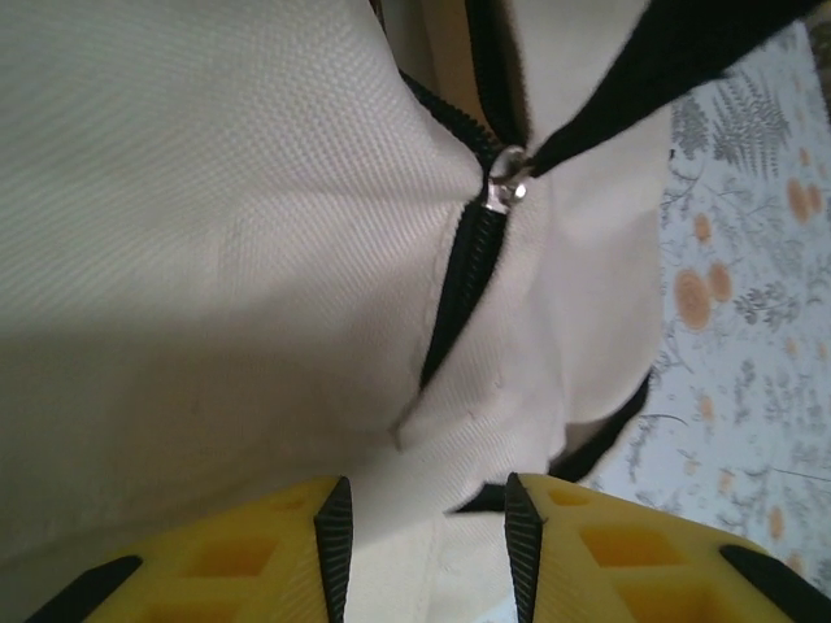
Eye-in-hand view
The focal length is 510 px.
1. How far must I push the gripper forward so the fingertips line up with the large soft beige fabric backpack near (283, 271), in millimetres?
Looks like 26 millimeters.
2. distance left right from fingers to the large soft beige fabric backpack, in millimetres?
Should be 29 millimeters left.
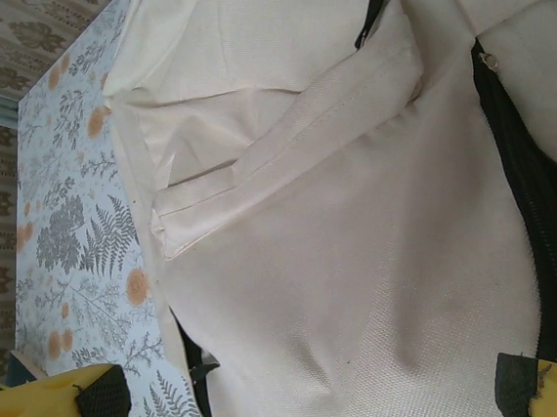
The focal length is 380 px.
3. How far must I push the gripper forward so the fingertips line up with the backpack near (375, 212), in millimetres?
Looks like 86 millimeters.
4. distance left right from fingers to the backpack, in millimetres?
Should be 28 millimeters right.
